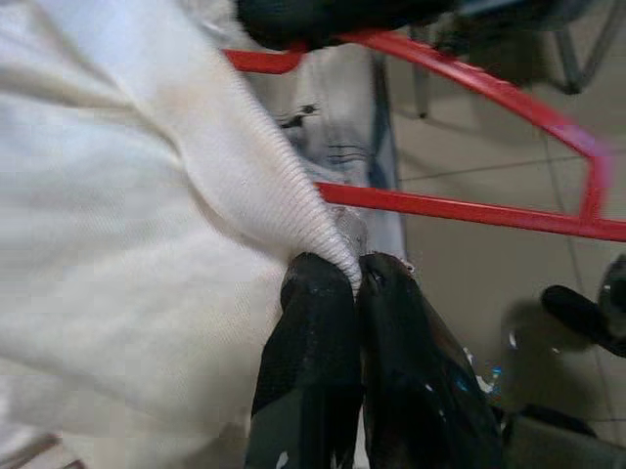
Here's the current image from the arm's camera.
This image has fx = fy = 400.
Given the spot at (338,290) and the spot at (240,350), return the one farther from the camera. -> the spot at (240,350)
How far from the camera would you say the spot at (29,302) is? No need to be exact. Write numbers in words. -> one hundred seven millimetres
Guess how far the spot at (105,178) is from the lens. No need to be exact. Write numbers in words. -> one hundred six millimetres
For this image, determine the depth of the spot at (313,272). No need to be exact. Write numbers in words. -> seventy-nine millimetres
